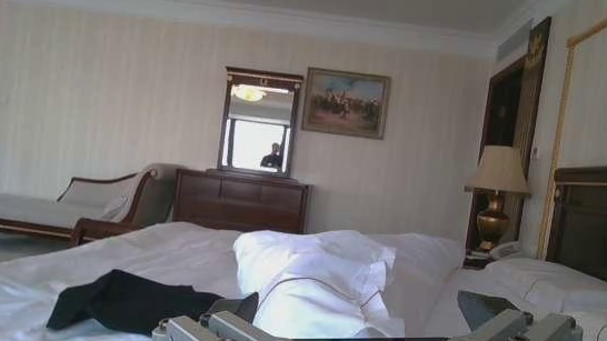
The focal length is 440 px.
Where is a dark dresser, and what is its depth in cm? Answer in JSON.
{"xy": [214, 199], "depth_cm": 374.8}
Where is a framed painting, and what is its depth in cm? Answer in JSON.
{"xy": [345, 102], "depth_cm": 414.1}
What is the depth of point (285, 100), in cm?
412.3
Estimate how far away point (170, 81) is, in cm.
415.6
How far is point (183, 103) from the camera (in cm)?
416.6
